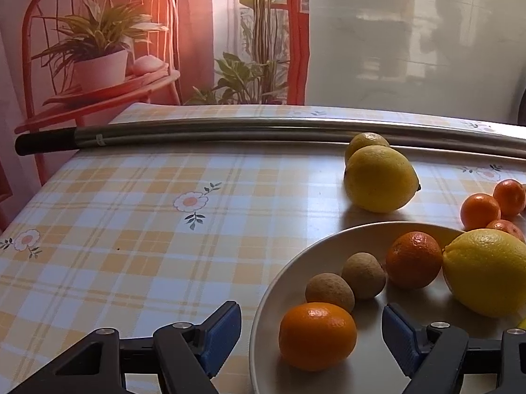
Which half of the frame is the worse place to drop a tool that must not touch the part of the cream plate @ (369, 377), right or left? right
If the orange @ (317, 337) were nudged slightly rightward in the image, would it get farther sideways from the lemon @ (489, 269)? no
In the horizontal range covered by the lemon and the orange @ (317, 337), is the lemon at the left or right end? right
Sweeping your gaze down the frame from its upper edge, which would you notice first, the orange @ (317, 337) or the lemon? the lemon
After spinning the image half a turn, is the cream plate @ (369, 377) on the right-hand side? no
